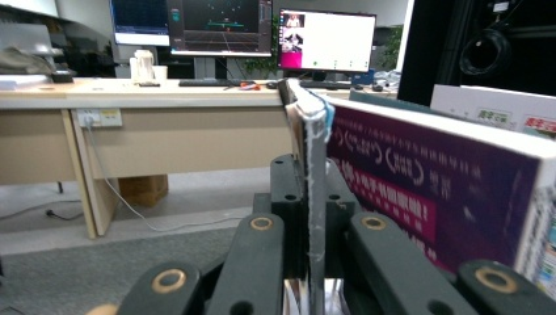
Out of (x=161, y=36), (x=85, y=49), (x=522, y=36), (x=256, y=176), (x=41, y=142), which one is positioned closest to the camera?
(x=522, y=36)

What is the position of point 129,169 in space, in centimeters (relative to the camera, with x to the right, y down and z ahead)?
(-72.9, 5.9, 139.3)

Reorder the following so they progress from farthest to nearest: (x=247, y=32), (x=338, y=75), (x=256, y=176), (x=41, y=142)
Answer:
1. (x=256, y=176)
2. (x=338, y=75)
3. (x=247, y=32)
4. (x=41, y=142)

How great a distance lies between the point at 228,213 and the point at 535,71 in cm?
157.8

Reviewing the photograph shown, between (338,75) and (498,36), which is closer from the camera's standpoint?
(498,36)

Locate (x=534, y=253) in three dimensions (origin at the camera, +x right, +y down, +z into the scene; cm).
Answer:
(8.9, 3.3, 9.7)

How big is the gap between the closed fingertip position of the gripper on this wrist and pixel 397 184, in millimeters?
76

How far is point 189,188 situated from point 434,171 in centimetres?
203.1

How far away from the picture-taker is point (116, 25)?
11.952ft

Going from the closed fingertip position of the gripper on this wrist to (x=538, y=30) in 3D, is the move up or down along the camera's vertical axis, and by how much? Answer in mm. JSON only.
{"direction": "up", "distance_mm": 460}

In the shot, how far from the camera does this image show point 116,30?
3663 mm

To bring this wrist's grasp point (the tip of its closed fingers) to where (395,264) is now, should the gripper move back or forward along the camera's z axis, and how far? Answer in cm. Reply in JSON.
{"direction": "back", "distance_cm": 5.6}

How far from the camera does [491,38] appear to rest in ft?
3.545

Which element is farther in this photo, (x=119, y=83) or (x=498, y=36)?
(x=119, y=83)

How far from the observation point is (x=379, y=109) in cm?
16.0

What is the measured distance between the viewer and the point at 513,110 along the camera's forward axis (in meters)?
0.236

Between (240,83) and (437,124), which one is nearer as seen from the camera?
(437,124)

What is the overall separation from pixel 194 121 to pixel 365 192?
1291 millimetres

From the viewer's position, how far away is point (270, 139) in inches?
60.85

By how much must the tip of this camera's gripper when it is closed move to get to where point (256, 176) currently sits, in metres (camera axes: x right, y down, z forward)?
(-0.178, 0.141, 2.171)

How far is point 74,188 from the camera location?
1.915 metres

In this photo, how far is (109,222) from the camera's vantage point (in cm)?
156.4

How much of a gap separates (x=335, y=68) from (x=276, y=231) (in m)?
1.943

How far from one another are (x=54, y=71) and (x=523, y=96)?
1.829 m

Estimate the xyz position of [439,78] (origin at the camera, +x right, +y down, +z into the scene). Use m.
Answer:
(0.739, -0.363, 1.285)

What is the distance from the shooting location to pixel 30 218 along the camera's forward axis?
1.570 metres

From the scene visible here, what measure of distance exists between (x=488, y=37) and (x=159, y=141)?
1470 mm
